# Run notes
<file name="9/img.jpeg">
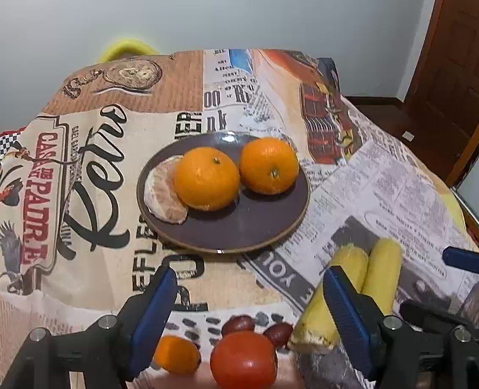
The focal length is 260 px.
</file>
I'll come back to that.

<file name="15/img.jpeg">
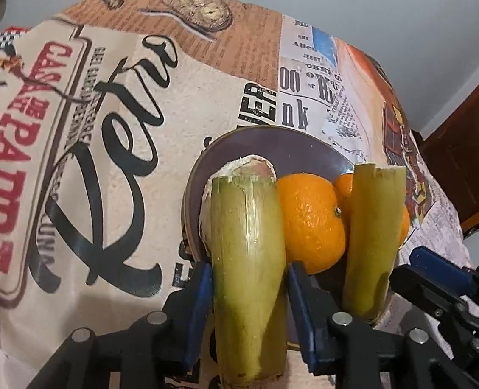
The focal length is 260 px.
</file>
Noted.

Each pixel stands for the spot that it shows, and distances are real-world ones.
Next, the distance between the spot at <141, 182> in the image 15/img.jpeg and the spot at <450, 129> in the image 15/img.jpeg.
225cm

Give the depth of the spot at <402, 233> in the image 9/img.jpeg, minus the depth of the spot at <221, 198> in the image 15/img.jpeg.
15cm

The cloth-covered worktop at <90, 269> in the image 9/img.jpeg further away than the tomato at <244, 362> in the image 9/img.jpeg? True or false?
true

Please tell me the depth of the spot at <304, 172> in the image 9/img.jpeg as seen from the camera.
30cm

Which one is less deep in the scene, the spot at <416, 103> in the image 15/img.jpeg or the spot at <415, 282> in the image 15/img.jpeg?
the spot at <415, 282> in the image 15/img.jpeg

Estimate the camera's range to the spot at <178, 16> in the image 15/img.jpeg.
29cm

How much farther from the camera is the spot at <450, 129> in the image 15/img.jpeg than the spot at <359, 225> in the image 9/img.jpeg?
123cm

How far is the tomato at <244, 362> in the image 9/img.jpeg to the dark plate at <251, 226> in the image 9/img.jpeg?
14cm

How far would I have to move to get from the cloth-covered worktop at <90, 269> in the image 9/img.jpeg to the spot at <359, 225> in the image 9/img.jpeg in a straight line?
30cm

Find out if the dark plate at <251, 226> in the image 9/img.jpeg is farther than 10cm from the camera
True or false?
true

